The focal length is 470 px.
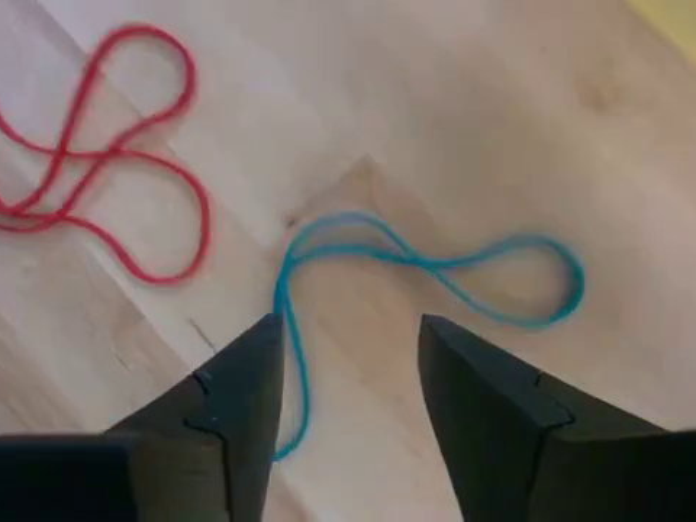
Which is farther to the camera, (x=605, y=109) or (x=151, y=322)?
(x=151, y=322)

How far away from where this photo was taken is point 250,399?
0.226 feet

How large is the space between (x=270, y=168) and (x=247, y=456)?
0.094 meters

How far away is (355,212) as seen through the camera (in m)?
0.140

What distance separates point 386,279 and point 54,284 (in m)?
0.115

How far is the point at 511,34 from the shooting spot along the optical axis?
0.131 meters

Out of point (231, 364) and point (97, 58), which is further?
point (97, 58)

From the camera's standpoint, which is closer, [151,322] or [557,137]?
[557,137]

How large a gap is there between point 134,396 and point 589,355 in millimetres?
142

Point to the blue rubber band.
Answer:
[431,266]

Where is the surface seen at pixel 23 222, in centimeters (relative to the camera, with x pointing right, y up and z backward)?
(-11.4, 1.4, -15.7)

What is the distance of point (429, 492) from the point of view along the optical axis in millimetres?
143

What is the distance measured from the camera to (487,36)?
132 millimetres

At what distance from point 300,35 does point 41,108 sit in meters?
0.093

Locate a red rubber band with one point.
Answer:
[63, 152]

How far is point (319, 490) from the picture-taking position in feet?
0.486

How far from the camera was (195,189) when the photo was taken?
14.7cm

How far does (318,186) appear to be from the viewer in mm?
142

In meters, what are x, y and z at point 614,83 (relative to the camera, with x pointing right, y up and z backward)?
(0.070, 0.047, -0.128)
